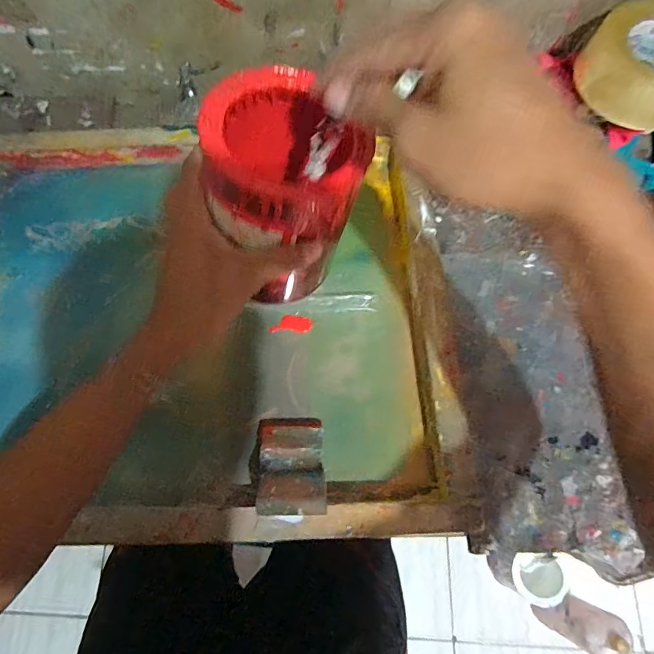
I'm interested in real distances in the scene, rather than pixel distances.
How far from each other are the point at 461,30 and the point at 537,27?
0.472 meters

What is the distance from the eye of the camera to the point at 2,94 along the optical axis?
1.876 feet

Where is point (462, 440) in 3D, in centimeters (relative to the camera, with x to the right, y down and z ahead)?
(12.4, 10.7, 41.8)

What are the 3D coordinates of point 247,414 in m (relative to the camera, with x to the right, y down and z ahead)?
(-0.086, 0.093, 0.452)

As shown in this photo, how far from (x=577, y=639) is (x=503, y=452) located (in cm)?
60.6

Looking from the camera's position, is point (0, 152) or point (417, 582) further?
point (417, 582)

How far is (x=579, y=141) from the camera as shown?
0.183 metres

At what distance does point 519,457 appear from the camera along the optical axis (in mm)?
455

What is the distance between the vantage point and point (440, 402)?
430mm

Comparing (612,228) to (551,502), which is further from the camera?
(551,502)

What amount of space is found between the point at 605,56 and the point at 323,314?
0.407 metres

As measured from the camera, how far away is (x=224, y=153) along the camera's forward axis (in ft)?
0.859

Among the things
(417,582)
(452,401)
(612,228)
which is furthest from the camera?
(417,582)

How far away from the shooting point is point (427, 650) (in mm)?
958

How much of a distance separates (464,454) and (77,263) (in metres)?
0.471

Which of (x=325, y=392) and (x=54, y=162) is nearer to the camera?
(x=325, y=392)

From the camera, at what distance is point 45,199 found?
513mm

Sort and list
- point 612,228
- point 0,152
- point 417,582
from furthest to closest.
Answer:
1. point 417,582
2. point 0,152
3. point 612,228

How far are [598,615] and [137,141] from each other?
104.2 cm

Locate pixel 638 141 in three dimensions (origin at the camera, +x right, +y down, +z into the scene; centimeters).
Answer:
(35.2, -21.1, 53.8)

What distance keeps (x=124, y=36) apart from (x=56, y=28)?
8.4cm

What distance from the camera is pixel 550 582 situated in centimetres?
88.8

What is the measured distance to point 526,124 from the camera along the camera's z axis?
182 millimetres
